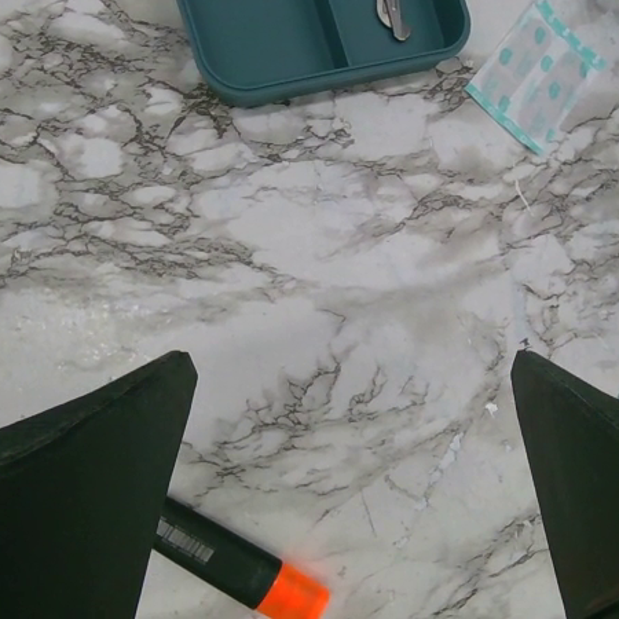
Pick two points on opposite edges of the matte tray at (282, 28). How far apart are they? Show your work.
True size ≈ 15.5 cm
Edges: (187, 32), (468, 32)
Size in the image = 468 − 187 = 281 px
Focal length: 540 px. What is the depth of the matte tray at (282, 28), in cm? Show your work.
Distance from the camera = focal length × true size / size in the image = 540 × 15.5 / 281 = 29.8 cm
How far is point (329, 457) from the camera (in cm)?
30.5
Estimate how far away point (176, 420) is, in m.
0.137
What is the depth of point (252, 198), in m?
0.300
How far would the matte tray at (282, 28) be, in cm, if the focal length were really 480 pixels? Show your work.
Distance from the camera = focal length × true size / size in the image = 480 × 15.5 / 281 = 26.5 cm
